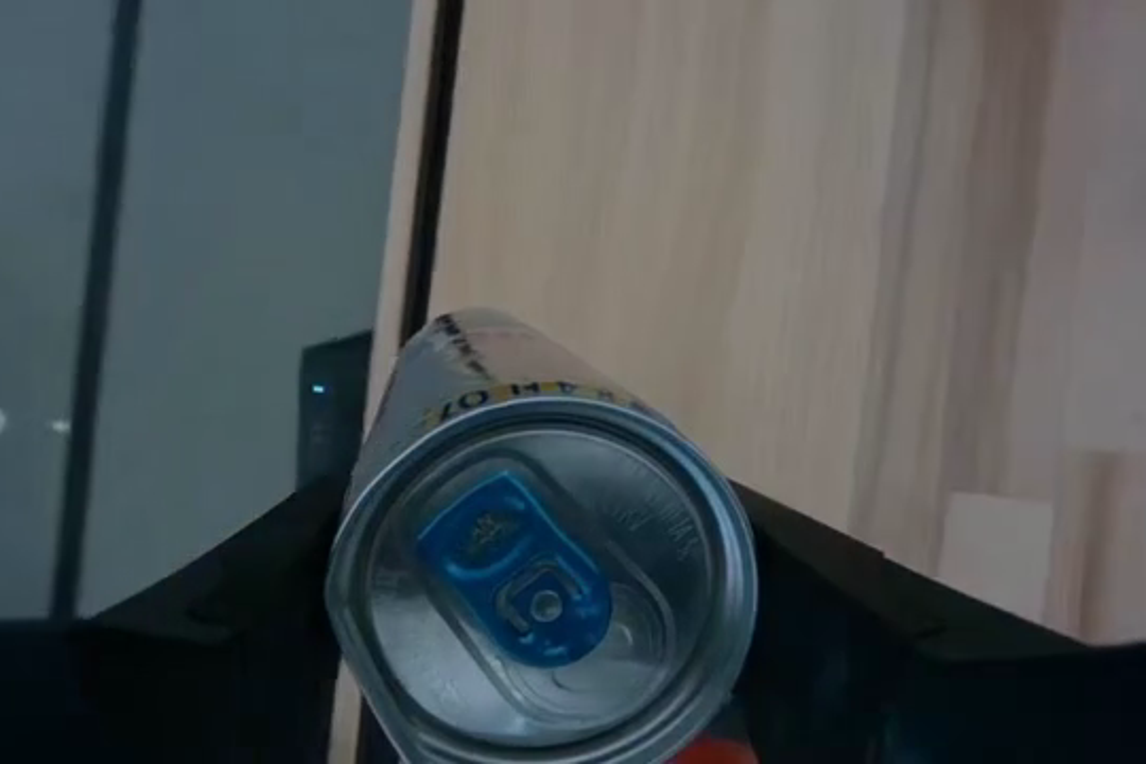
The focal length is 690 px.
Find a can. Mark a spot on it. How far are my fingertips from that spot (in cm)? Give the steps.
Where the fingertips would meet: pixel (541, 509), depth: about 11.0 cm
Can: pixel (542, 569), depth: about 8.0 cm
Ahead = object depth - fingertip depth = 8.0 - 11.0 = -3.0 cm
Right of the fingertips: about -0.3 cm
Down from the fingertips: about 0.2 cm
Distance = sqrt(ahead^2 + right^2 + down^2) = sqrt((-3.0)^2 + (-0.3)^2 + 0.2^2) = 3.0 cm
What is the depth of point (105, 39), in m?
1.505
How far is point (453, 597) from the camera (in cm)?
8.1
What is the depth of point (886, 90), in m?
0.287
